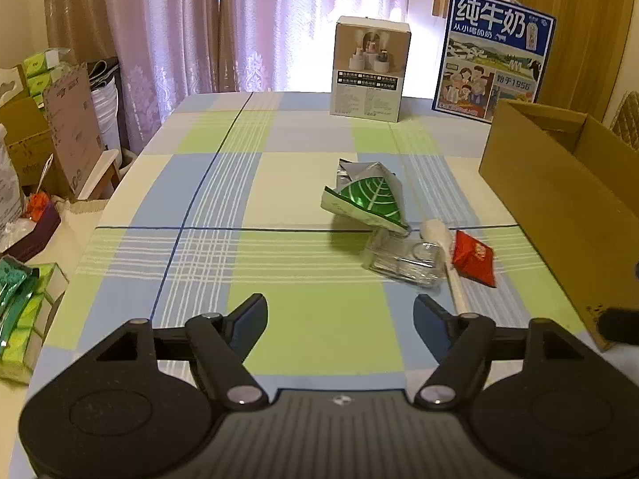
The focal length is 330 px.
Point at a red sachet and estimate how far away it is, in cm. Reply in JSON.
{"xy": [474, 259], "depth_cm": 31.8}
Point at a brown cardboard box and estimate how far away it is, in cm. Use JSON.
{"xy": [583, 186], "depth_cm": 27.5}
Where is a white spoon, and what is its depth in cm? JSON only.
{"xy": [445, 257], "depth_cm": 31.7}
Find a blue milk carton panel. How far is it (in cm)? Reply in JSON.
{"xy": [494, 56], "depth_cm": 56.4}
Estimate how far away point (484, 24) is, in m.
0.53
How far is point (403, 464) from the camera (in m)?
0.04
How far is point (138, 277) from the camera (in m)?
0.29
